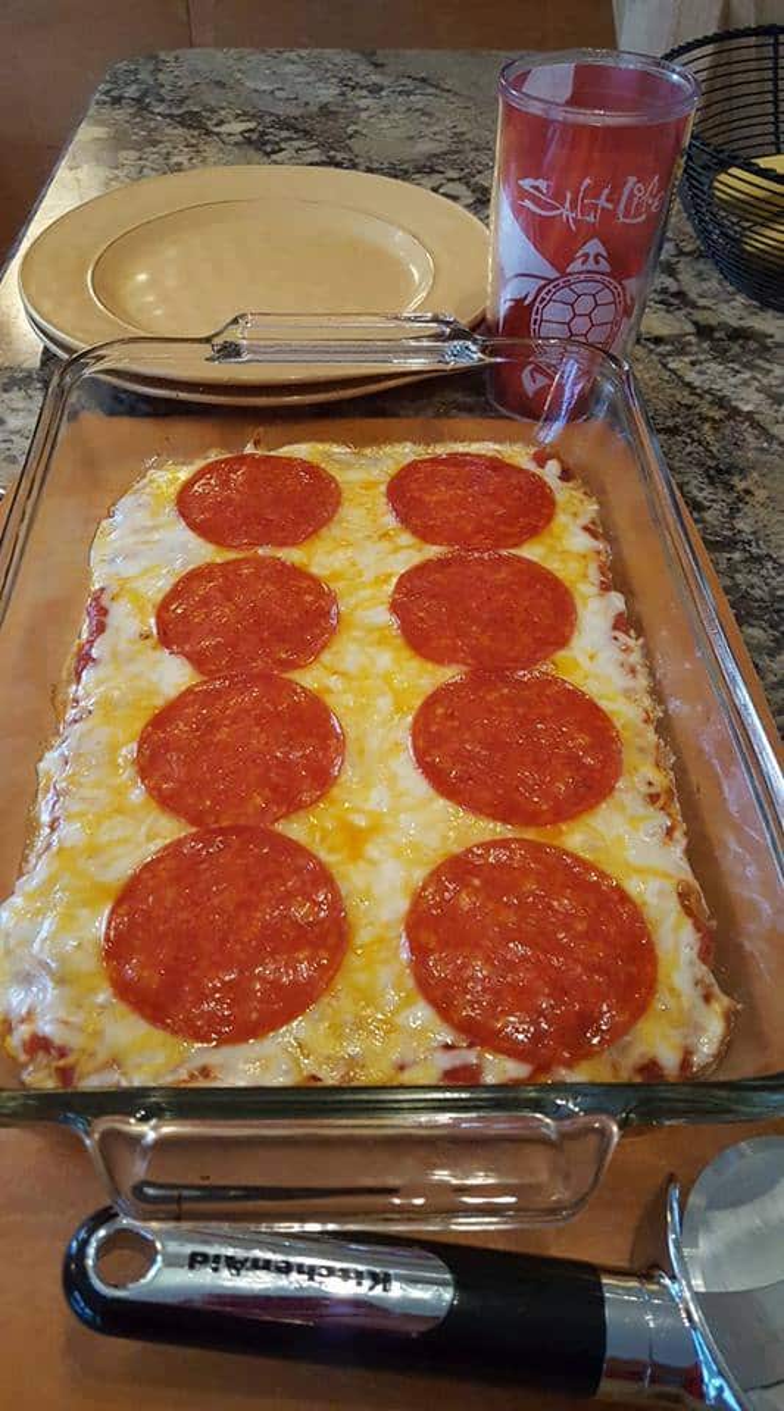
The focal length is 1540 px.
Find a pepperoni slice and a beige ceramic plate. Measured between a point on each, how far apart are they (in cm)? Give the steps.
Pepperoni slice: at (530, 953), depth ≈ 49.2 cm
Beige ceramic plate: at (249, 259), depth ≈ 74.2 cm
Offset across the image ≈ 31.4 cm
Depth offset = 74.2 - 49.2 = 25.0 cm
Total distance = √(offset across the image² + depth offset²) = √(31.4² + 25.0²) = 40.1 cm
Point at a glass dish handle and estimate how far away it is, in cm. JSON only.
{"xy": [355, 1170], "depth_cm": 45.3}
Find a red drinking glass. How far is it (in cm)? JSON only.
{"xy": [583, 191], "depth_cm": 60.2}
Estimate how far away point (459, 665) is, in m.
0.58
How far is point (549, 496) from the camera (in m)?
0.64
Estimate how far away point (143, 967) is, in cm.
48.2
